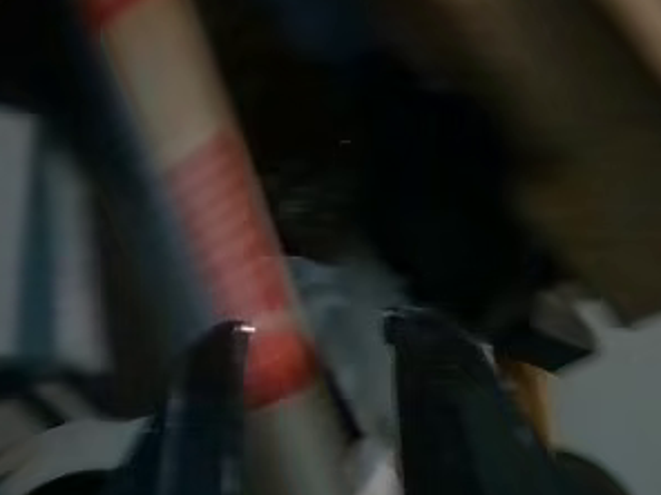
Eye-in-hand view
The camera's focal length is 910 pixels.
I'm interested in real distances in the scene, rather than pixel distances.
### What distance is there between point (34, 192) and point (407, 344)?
76 mm

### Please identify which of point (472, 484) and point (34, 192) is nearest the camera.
point (472, 484)

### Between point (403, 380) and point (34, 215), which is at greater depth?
point (34, 215)

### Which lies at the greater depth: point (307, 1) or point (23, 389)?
point (307, 1)

